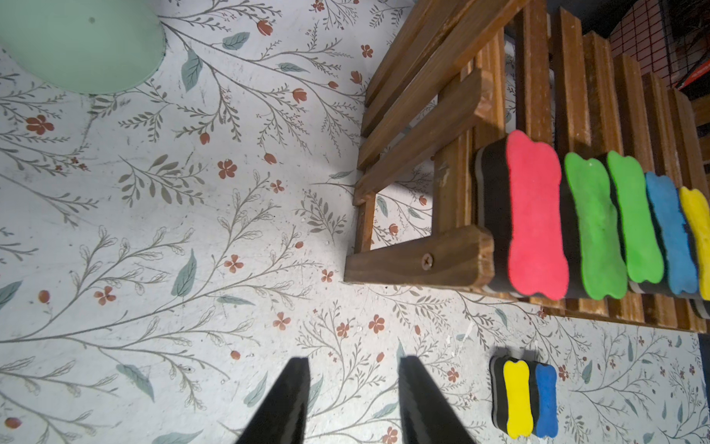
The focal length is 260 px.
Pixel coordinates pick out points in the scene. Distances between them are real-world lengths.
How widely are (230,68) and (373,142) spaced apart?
15.4cm

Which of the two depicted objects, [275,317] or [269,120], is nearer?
[275,317]

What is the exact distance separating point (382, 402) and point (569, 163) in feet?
0.77

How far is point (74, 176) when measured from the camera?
190 millimetres

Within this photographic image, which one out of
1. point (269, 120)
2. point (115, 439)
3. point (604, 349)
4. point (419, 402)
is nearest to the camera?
point (419, 402)

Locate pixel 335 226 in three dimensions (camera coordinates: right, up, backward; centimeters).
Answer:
(-2.0, -0.4, -26.0)

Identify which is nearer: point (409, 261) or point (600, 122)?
point (409, 261)

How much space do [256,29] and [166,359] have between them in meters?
0.29

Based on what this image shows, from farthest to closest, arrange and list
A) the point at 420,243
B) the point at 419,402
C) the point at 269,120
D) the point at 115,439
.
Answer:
the point at 269,120 → the point at 115,439 → the point at 420,243 → the point at 419,402

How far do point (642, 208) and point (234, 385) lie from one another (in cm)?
29.5

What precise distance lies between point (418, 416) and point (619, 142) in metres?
0.24

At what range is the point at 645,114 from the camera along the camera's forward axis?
0.713 feet

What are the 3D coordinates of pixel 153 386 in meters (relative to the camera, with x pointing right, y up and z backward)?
(-0.148, -0.113, -0.186)

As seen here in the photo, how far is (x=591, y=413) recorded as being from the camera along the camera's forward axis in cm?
34.8

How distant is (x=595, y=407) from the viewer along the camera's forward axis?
353mm

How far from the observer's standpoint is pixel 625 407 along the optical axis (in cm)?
37.5

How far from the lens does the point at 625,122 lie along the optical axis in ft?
0.70

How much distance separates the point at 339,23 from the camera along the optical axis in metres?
0.30

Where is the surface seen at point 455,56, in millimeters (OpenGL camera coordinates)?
(54, 83, -140)

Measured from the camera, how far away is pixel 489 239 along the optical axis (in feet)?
0.34

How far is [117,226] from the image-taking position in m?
0.19

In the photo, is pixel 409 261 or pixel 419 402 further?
pixel 409 261

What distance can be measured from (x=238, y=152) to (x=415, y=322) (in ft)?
0.78
